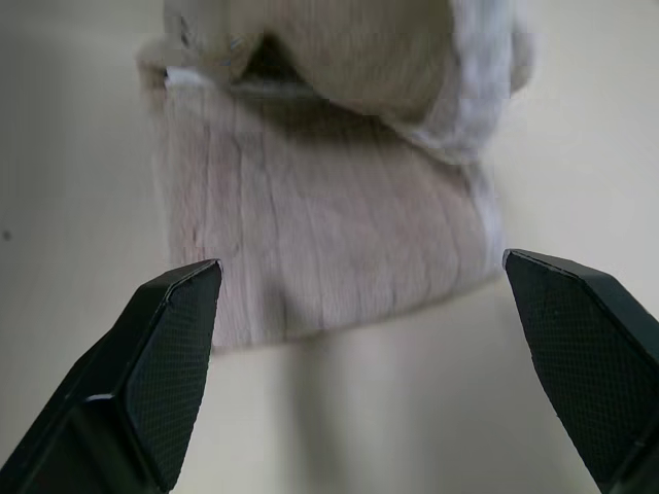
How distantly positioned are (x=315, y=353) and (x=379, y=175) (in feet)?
0.279

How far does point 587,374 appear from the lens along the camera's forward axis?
71 millimetres

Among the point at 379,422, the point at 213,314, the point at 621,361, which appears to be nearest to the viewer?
the point at 621,361

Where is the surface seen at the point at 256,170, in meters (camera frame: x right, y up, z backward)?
(-0.029, 0.033, -0.174)

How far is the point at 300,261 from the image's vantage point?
0.154 m

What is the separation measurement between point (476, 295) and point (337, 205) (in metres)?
0.066

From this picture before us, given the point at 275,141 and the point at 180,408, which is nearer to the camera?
the point at 180,408

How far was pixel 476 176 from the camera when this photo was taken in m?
0.190

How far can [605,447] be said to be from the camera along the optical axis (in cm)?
6.6

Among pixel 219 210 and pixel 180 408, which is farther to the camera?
pixel 219 210

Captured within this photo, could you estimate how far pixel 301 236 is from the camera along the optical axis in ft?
0.524

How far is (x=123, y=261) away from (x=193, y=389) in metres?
0.084

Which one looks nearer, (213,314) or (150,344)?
(150,344)

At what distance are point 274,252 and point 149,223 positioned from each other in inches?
1.93

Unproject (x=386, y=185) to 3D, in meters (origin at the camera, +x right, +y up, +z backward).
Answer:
(0.027, 0.027, -0.179)

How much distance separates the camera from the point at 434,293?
155mm

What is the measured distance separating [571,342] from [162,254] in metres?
0.129

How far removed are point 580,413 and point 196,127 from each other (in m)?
0.173

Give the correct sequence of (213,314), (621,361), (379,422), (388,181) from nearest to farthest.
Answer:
1. (621,361)
2. (213,314)
3. (379,422)
4. (388,181)

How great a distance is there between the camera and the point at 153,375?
0.210 feet

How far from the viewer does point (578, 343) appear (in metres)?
0.074

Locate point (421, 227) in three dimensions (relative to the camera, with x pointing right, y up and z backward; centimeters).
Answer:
(4.0, 0.8, -16.9)

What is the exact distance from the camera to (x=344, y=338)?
143 millimetres
